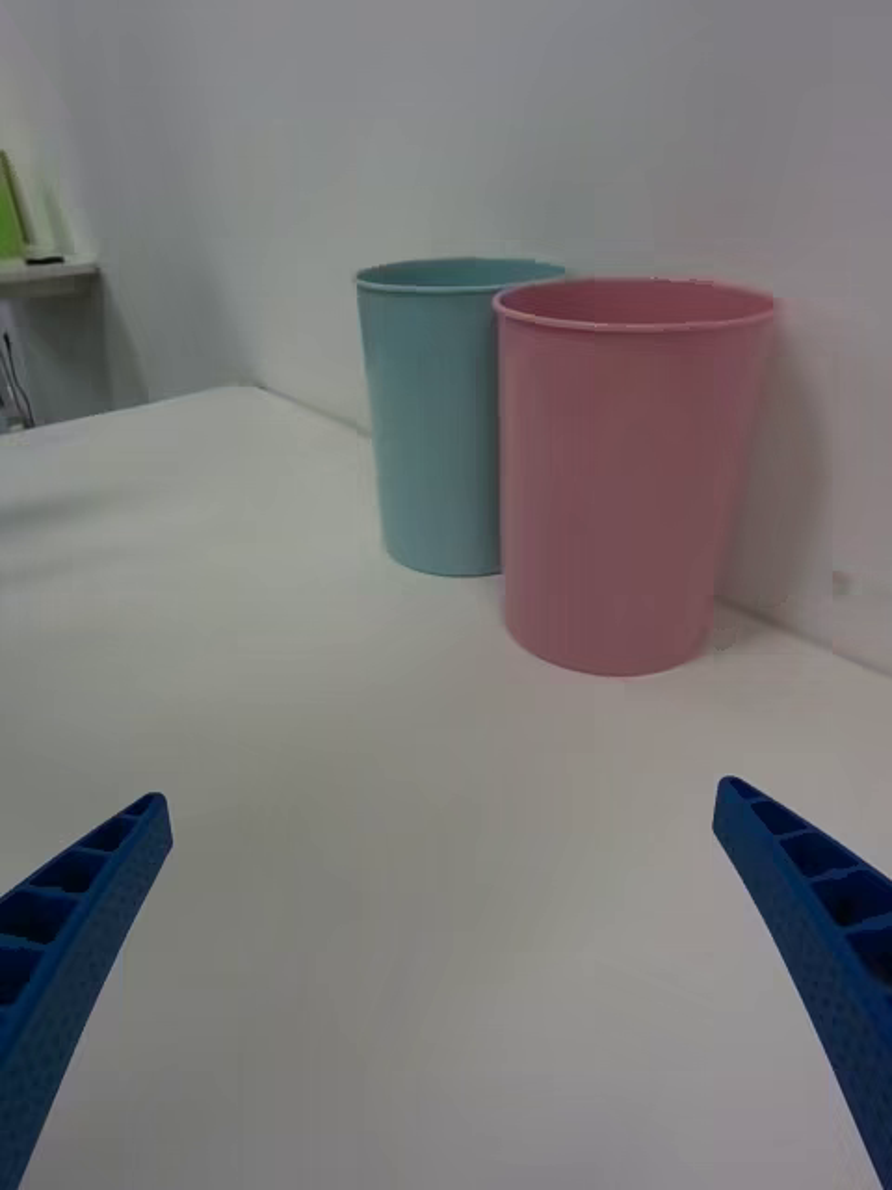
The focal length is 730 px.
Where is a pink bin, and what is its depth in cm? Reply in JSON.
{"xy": [623, 443], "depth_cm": 39.8}
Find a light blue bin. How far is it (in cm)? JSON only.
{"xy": [428, 348], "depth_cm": 50.2}
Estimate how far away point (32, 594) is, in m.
0.596
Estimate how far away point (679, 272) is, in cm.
49.7
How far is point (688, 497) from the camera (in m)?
0.415
